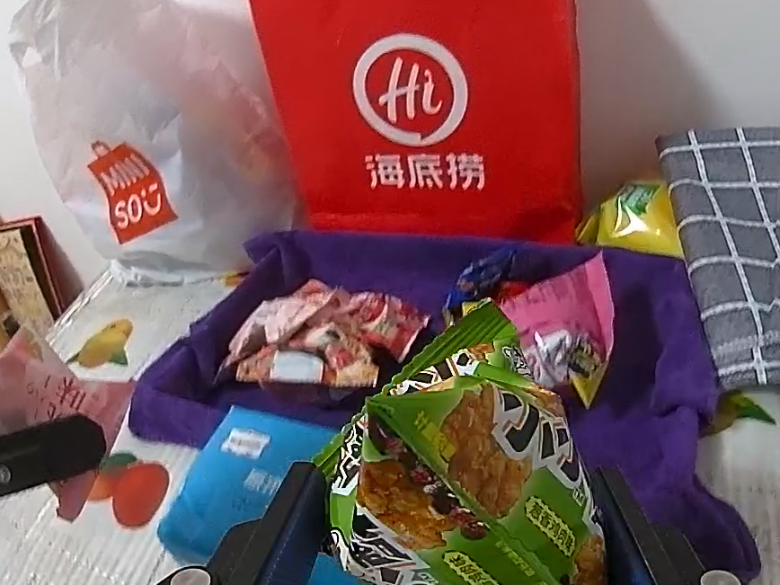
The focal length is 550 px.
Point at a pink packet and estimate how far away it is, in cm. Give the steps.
Position in the image: (562, 320)
Opposite edges: (550, 279), (599, 386)
Size in pixels = sqrt((599 - 550)**2 + (386 - 279)**2) = 118 px
Actual size ~ 6.9 cm
Distance from the camera = focal length * actual size / size in pixels = 550 * 6.9 / 118 = 32.2 cm
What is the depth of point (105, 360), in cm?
41.8
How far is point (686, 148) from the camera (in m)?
0.406
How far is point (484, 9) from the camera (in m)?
0.312
